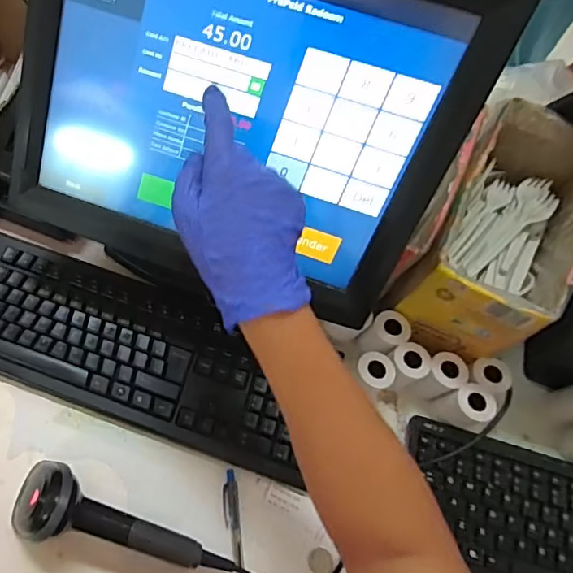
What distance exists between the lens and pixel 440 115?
41.2cm

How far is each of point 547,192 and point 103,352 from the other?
510 mm

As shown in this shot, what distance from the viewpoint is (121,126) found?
0.42 m

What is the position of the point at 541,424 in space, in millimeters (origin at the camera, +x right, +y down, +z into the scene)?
(269, 152, 654)

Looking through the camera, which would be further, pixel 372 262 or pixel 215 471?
pixel 215 471

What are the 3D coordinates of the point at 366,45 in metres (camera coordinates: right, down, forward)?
(0.052, -0.179, 0.390)

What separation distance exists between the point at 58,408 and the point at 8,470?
0.07 meters

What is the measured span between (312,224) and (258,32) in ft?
0.54

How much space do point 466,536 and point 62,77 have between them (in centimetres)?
57.4

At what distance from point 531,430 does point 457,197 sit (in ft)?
0.98

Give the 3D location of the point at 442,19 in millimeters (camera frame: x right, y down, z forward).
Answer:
(102, -189, 384)

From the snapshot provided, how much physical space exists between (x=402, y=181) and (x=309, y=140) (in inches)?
3.19

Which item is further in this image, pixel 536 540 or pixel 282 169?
pixel 536 540

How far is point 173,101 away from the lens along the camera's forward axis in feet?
1.34

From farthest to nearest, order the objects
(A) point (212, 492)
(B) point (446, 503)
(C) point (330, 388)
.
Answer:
1. (B) point (446, 503)
2. (A) point (212, 492)
3. (C) point (330, 388)

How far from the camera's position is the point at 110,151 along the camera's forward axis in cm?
42.8

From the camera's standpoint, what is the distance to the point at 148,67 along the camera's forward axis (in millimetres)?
394

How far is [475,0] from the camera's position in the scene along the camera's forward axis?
375 millimetres

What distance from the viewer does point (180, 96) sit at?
407 millimetres

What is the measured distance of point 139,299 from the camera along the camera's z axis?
0.54m

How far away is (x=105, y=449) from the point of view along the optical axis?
19.44 inches

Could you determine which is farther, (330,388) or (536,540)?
(536,540)

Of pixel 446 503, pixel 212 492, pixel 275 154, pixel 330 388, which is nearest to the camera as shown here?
pixel 330 388
